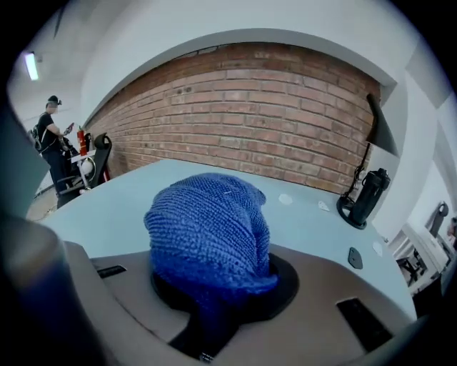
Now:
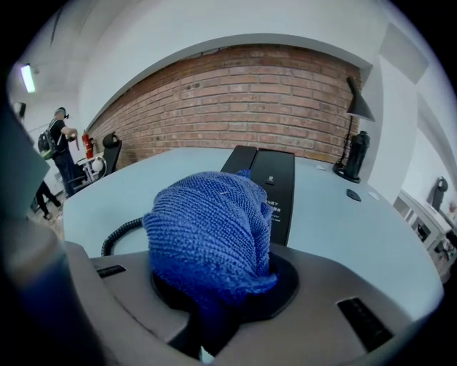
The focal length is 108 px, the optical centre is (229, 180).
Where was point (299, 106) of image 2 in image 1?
[307, 124]
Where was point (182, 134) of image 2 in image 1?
[170, 143]
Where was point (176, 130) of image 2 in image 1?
[163, 139]
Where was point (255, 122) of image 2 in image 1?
[251, 139]
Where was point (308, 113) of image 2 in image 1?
[317, 133]
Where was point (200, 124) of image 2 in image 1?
[188, 135]
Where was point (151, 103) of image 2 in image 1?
[142, 106]
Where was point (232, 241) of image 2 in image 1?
on the gripper
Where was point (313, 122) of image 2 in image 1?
[321, 145]
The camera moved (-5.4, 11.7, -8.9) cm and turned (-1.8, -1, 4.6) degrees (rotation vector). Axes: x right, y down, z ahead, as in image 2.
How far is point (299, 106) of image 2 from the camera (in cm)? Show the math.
In image 1: (307, 124)
Lens distortion: too large to triangulate
Depth by eye ≈ 46.7 cm
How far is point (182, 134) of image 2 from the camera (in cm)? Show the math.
In image 1: (170, 143)
Lens distortion: too large to triangulate
Depth by eye ≈ 74.8 cm
